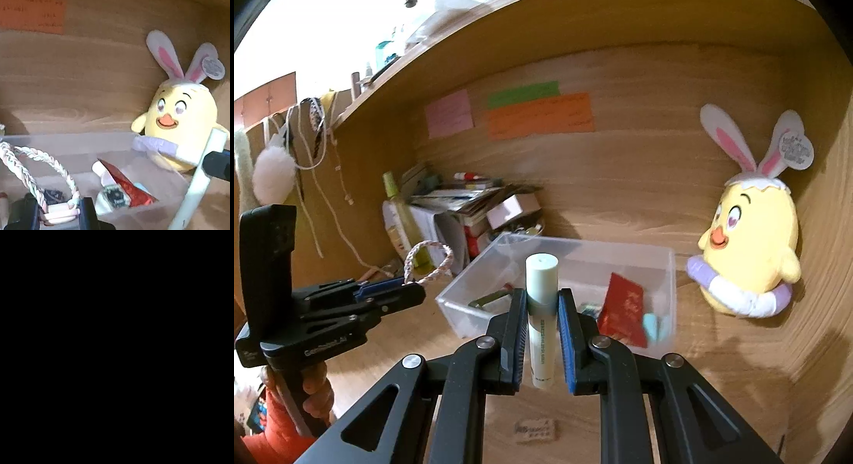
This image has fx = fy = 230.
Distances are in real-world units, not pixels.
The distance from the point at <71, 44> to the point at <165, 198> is 29.5 cm.
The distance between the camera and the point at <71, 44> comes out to 38.0 cm.
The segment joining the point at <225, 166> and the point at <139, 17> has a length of 34.7 cm.
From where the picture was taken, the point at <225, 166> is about 15.4 cm away.
